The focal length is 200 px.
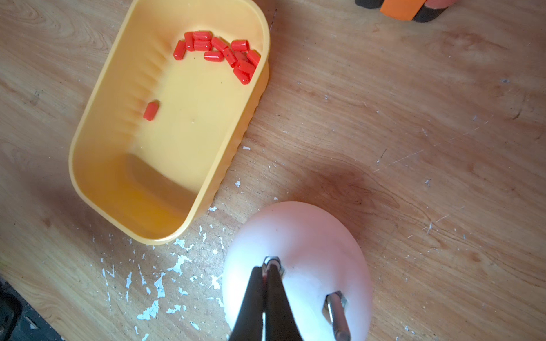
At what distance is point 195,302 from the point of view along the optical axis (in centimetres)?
24.9

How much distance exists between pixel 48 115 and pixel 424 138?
53.4cm

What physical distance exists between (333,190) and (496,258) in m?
0.16

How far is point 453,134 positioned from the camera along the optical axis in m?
0.21

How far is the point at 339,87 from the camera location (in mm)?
230

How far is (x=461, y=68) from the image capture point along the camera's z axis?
0.695ft

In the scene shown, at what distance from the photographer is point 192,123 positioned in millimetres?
255

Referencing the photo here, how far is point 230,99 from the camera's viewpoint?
0.25m

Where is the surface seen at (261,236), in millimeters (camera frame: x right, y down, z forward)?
(-8, 43, 137)

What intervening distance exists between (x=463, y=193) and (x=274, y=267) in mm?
229

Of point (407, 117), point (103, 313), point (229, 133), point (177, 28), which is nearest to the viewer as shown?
point (229, 133)

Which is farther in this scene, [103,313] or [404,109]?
[103,313]

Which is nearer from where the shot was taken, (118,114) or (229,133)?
(229,133)

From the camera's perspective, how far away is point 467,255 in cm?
20.7

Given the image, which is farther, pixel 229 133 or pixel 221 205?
pixel 221 205

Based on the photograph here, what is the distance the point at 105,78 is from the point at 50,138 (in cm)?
20.0

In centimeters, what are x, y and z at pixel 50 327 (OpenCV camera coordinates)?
(-33.7, 22.2, 28.7)

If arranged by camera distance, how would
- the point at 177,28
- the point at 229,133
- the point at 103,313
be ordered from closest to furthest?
the point at 229,133 < the point at 177,28 < the point at 103,313

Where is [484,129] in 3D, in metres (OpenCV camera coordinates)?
(0.216, -0.039, 0.207)

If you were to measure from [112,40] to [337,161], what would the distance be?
0.37m

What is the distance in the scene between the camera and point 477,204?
0.678 ft

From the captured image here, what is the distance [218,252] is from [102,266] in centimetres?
17.9

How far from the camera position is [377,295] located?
218 millimetres
